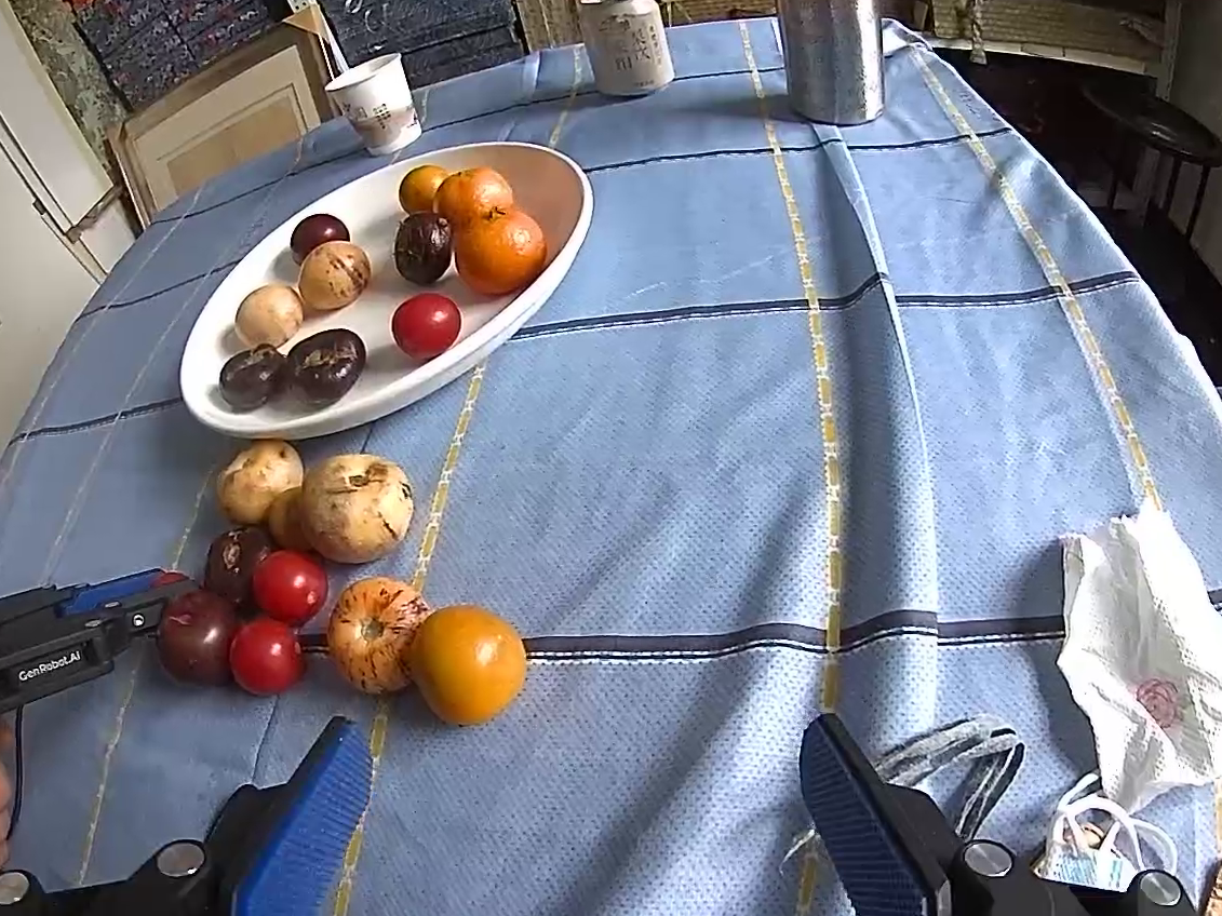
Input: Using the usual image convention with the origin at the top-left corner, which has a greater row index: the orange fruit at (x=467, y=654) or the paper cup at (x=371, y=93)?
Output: The orange fruit.
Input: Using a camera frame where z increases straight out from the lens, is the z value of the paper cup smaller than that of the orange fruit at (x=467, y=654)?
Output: No.
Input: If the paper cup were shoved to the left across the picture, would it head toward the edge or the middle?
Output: The edge.
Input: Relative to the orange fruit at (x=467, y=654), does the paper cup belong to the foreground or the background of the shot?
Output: The background.
